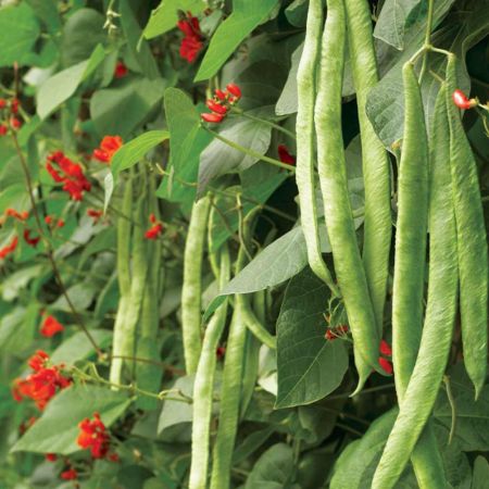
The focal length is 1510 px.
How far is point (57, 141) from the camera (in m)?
1.939
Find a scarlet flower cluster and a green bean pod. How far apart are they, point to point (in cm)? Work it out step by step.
Scarlet flower cluster: at (40, 381), depth ~ 148.5 cm
Green bean pod: at (123, 278), depth ~ 159.4 cm
Difference in the image plane ~ 12.3 cm
Depth difference = 159.4 - 148.5 = 10.9 cm
Distance = sqrt(difference in the image plane**2 + depth difference**2) = sqrt(12.3**2 + 10.9**2) = 16.4 cm
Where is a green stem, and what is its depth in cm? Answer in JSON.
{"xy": [250, 151], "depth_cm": 130.8}
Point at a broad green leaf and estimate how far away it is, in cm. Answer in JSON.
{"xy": [306, 345], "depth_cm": 124.9}
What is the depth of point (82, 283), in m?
1.962
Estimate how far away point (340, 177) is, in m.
1.104
